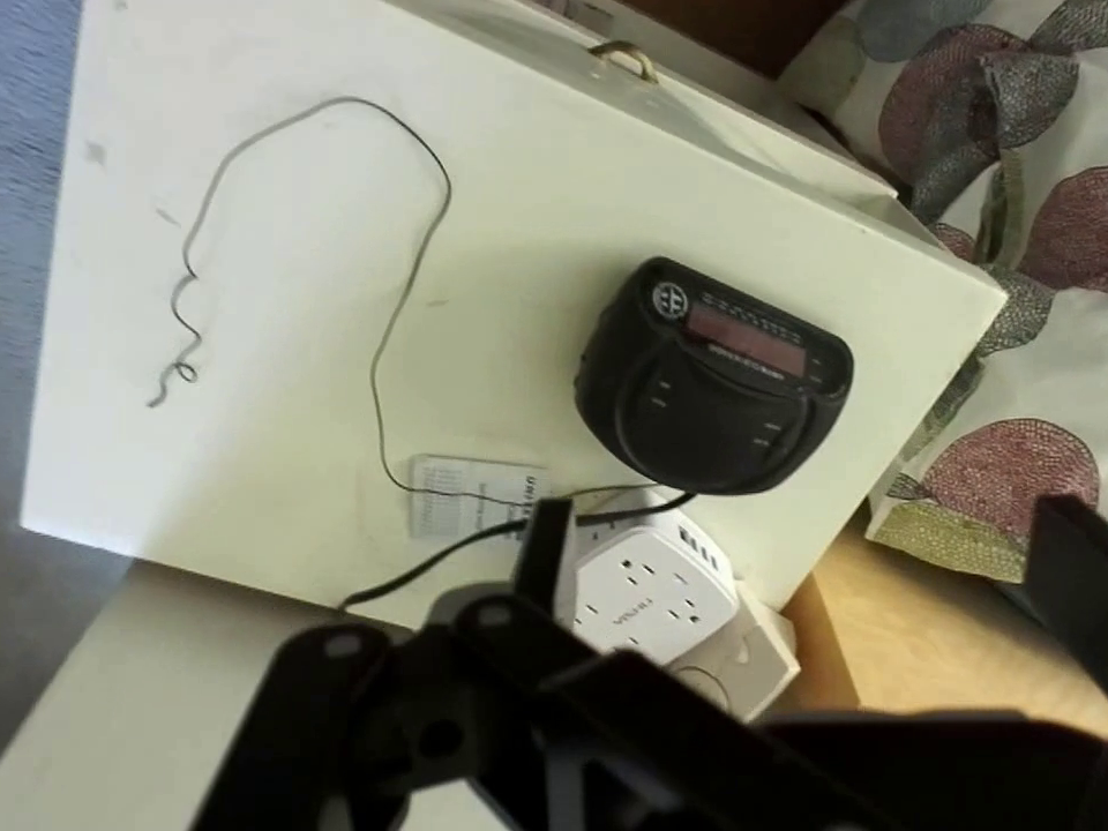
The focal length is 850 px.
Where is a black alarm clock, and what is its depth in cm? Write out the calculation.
Position in the image: (718, 381)
Opposite edges: (591, 336), (821, 443)
Size in the image = √((821 − 591)² + (443 − 336)²) = 254 px
Physical size ≈ 13.4 cm
Distance from the camera = focal length × physical size ÷ size in the image = 850 × 13.4 ÷ 254 = 44.8 cm
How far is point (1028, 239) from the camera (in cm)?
64.0
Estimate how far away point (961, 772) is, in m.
0.088
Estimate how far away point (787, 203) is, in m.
0.427
